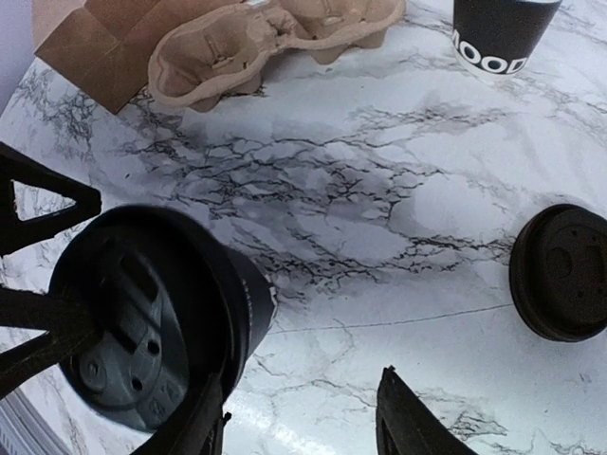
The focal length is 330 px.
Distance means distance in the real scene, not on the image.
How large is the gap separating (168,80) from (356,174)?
168mm

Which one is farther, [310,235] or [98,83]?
[98,83]

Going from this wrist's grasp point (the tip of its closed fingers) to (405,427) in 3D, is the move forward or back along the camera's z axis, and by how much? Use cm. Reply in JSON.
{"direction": "back", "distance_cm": 2.7}

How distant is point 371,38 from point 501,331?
234 mm

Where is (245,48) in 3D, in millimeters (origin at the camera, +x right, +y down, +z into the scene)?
(-47, -163, 272)

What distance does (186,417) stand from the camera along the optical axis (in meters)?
0.068

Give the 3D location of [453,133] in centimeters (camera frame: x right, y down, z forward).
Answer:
(11.3, -6.6, 21.0)

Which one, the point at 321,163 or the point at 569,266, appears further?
the point at 321,163

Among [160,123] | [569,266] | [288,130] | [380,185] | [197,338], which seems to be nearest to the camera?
[197,338]

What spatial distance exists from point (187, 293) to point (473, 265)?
17.3 cm

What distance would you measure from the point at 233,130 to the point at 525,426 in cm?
30.6

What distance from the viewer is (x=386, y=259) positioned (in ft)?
0.657

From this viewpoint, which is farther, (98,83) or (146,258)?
(98,83)

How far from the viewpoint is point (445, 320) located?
181 millimetres

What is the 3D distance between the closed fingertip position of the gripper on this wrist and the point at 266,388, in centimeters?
11.8

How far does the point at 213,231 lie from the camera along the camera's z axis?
234 millimetres

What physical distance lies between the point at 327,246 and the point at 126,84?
0.849ft

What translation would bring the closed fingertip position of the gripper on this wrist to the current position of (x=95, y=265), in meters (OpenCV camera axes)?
(-0.068, -0.038, 0.001)

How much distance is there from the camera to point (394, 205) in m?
0.208

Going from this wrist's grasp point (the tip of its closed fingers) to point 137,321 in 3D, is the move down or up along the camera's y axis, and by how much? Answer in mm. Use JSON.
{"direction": "up", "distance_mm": 23}

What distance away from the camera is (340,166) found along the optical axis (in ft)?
0.733

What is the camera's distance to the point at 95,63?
241 millimetres

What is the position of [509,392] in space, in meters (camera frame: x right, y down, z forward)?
(0.135, 0.106, 0.158)

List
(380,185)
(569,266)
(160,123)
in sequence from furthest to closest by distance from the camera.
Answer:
(160,123)
(380,185)
(569,266)

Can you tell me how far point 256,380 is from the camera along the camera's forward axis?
0.199m

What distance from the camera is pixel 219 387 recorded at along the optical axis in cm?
9.0

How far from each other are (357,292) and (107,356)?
14.8 cm
